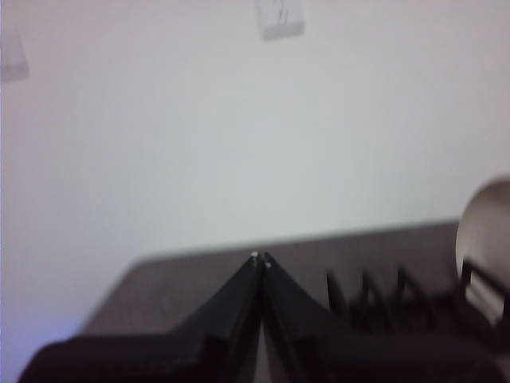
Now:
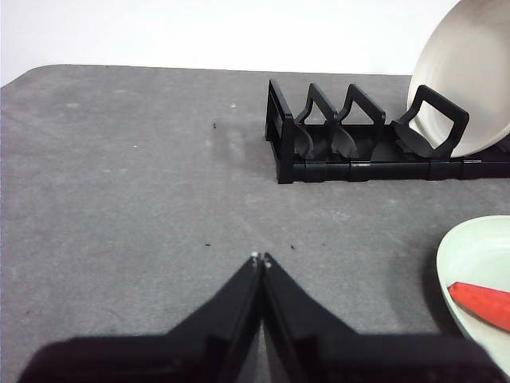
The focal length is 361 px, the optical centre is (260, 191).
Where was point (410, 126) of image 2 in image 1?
[467, 298]
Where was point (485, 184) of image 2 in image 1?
out of view
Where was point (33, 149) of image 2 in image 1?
hidden
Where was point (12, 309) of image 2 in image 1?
out of view
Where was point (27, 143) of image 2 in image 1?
hidden
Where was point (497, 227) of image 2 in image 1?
out of view
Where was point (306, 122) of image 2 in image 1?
[366, 294]
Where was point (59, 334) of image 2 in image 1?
out of view
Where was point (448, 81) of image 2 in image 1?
[489, 253]
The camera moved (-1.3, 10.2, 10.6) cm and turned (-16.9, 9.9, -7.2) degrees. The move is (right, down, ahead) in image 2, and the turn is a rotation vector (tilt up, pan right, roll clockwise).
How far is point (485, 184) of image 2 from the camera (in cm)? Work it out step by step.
Match in image 1: out of view, so can't triangulate
Depth ≈ 42.3 cm
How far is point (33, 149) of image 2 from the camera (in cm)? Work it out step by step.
Match in image 1: hidden, so can't triangulate
Depth ≈ 42.7 cm
